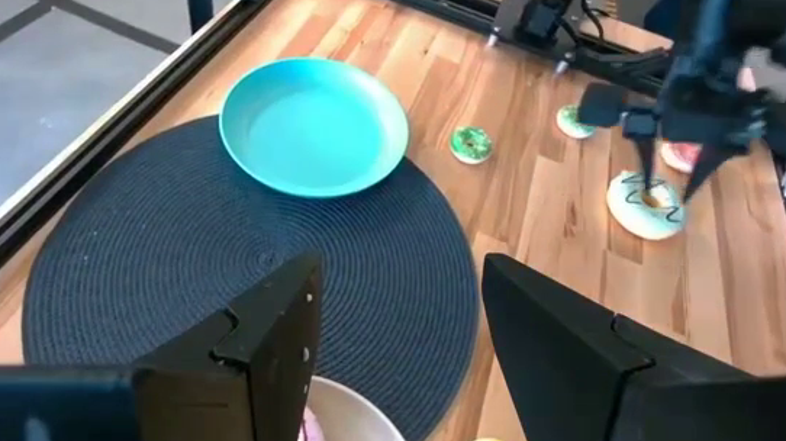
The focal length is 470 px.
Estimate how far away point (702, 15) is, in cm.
36.5
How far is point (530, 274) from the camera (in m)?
0.093
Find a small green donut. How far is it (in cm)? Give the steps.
Location: (472, 144)
Edges: (450, 145), (492, 145)
Span in pixels = 492 - 450 = 42 px
Physical span ~ 5.2 cm
Depth = focal length * physical span / span in pixels = 470 * 5.2 / 42 = 58.2 cm
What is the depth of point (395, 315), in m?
0.422
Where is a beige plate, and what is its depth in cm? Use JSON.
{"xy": [358, 430], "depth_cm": 33.8}
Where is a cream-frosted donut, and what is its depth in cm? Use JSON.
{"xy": [654, 224], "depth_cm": 51.8}
